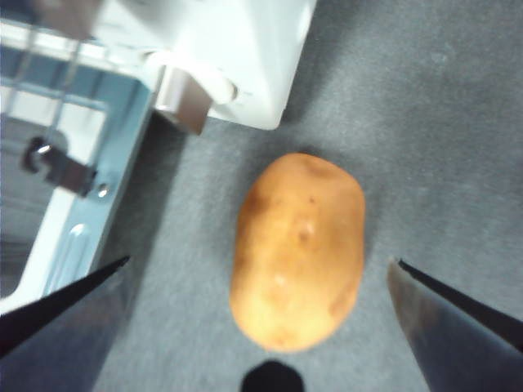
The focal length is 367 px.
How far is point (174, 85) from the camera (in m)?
0.124
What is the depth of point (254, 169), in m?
0.223
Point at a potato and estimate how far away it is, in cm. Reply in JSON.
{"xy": [299, 247], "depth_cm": 16.2}
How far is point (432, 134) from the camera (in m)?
0.217
